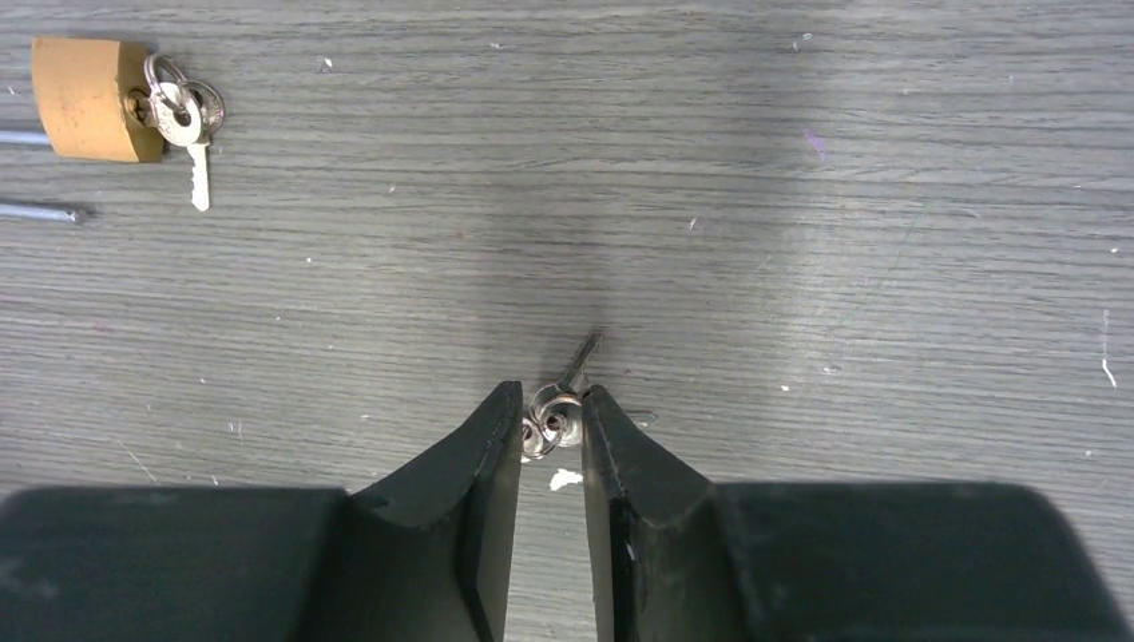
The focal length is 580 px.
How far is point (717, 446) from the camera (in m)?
0.162
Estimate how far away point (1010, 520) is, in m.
0.033
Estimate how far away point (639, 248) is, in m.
0.151
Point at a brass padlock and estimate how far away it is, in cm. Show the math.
Position in the image: (88, 79)
Endpoints: (97, 40), (97, 158)
Apparent size = 158 − 40 = 118 px
Actual size ≈ 2.9 cm
Depth = focal length × actual size / apparent size = 580 × 2.9 / 118 = 14.3 cm
